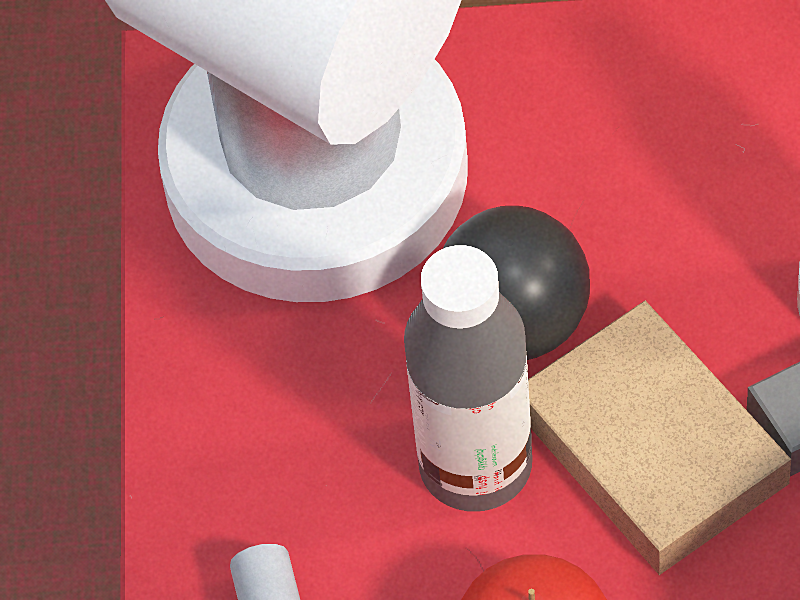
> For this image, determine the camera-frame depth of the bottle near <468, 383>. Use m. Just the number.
1.37
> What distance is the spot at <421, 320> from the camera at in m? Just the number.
1.36
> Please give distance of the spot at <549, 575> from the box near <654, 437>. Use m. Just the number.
0.10
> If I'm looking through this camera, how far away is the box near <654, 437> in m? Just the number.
1.44
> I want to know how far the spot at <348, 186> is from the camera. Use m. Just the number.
1.49
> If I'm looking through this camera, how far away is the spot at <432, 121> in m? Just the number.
1.52
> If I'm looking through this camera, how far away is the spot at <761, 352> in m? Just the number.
1.49
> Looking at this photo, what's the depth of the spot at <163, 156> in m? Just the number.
1.52
